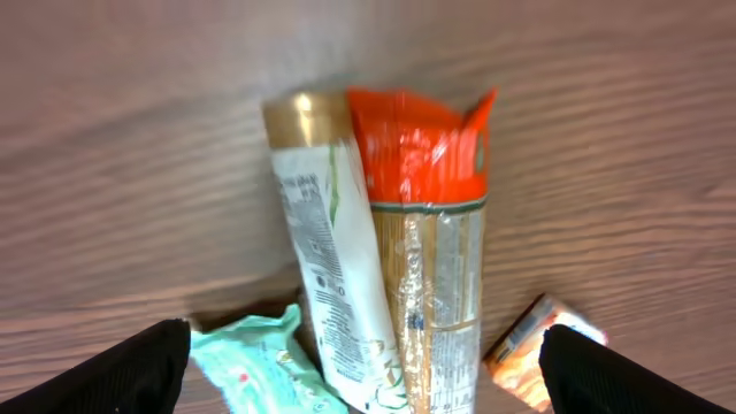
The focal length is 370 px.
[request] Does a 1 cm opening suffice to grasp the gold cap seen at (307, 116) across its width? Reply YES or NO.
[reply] NO
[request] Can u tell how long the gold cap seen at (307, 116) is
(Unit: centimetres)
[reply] Approximately 4.4 cm.
